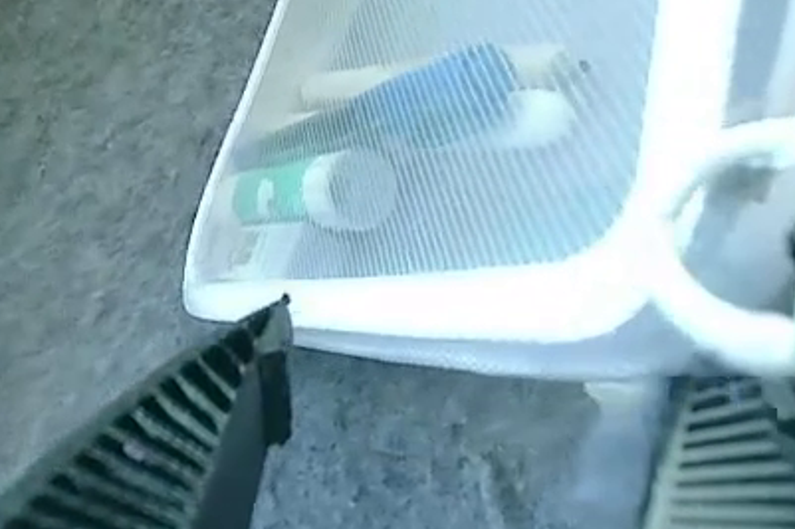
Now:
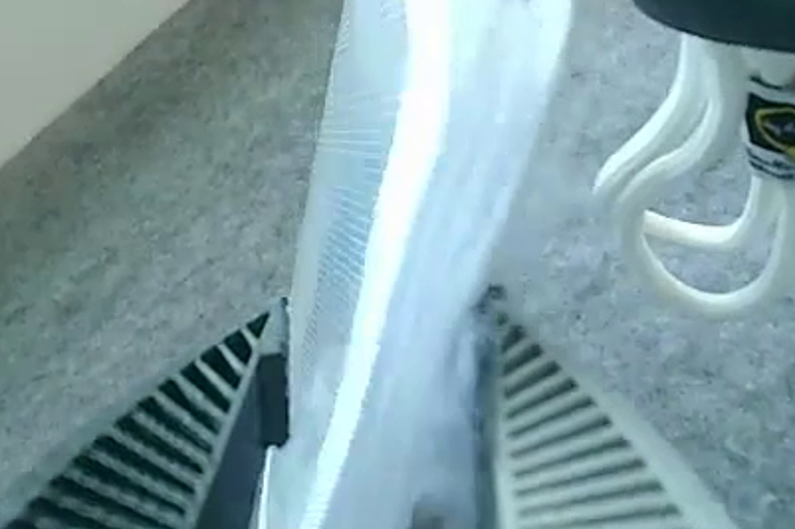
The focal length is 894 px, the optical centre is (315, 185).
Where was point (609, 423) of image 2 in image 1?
on the gripper
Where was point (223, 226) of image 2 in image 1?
[143, 75]
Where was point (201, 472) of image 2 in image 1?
on the gripper
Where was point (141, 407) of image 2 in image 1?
on the gripper
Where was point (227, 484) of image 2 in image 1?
on the gripper
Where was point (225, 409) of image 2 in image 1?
on the gripper
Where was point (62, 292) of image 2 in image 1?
out of view
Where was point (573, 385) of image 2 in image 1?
on the gripper
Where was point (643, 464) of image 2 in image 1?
on the gripper
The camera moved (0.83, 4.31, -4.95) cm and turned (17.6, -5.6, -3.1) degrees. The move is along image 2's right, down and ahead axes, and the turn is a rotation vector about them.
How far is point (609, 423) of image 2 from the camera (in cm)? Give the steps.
Same point in image 1: it moves with the camera, so can't triangulate
Depth by eye ≈ 9.7 cm
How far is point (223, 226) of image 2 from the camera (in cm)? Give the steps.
Same point in image 1: (143, 75)
Lens distortion: small
Corrected for the turn = (143, 75) rotated by (-17.6, 5.6, 3.1) degrees = (230, 345)
Disparity in y = 345 - 226 = 119 px
Pixels from centre = 345 - 185 = 160 px
Depth = (focal length * move down - pixels from centre * move ahead) / disparity = (894 * 4.31 - 160 * (-4.95)) / 119 = (3853.14 - (-792)) / 119 = 4645.14 / 119 = 39.0 cm
